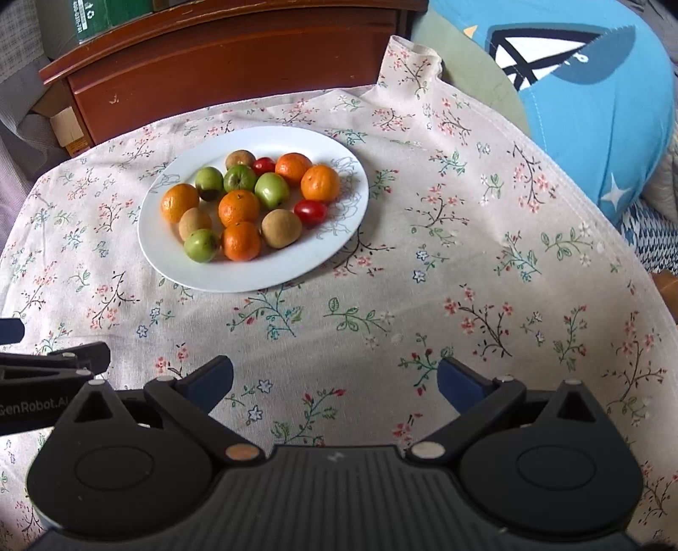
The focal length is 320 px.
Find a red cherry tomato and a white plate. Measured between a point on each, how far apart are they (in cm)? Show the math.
Red cherry tomato: pixel (312, 213), depth ≈ 23.2 cm
White plate: pixel (161, 243), depth ≈ 22.4 cm
Offset in the image plane ≈ 12.4 cm
Depth offset = 23.2 − 22.4 = 0.8 cm
Straight-line distance = √(offset in the image plane² + depth offset²) = √(12.4² + 0.8²) = 12.4 cm
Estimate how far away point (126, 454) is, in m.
0.05
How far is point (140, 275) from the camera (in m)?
0.22
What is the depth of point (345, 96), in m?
0.34
